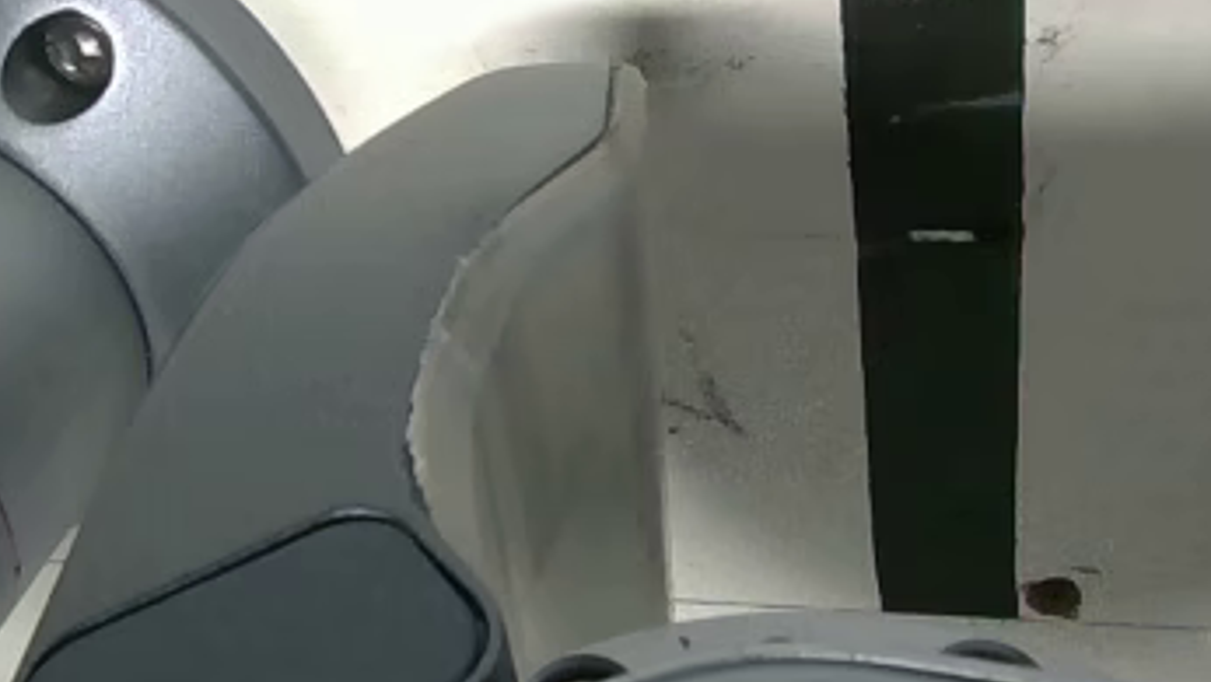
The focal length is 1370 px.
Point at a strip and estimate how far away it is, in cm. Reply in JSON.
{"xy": [932, 33], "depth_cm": 15.3}
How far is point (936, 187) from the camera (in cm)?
16.4
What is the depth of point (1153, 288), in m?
0.166
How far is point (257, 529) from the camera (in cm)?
7.5
